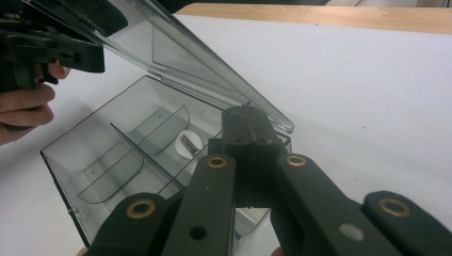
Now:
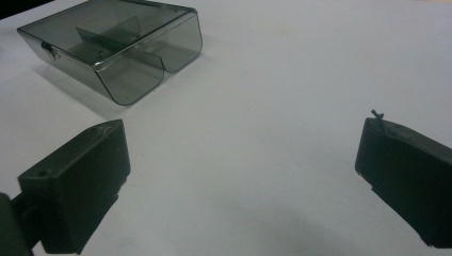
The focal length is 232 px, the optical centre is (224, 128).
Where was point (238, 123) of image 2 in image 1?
out of view
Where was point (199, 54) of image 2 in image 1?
hidden
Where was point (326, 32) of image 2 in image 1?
out of view
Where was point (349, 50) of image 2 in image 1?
out of view
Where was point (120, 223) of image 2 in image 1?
out of view
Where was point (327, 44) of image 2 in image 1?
out of view
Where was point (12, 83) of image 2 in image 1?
[36, 210]
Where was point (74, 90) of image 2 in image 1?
hidden
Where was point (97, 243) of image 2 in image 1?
out of view
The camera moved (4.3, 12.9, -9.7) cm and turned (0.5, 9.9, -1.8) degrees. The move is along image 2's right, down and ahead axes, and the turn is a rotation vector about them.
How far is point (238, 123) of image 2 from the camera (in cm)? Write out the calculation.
Match in image 1: out of view, so can't triangulate
Estimated depth: about 18.7 cm
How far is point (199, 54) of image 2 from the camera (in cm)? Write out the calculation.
Match in image 1: hidden, so can't triangulate
Estimated depth: about 27.0 cm
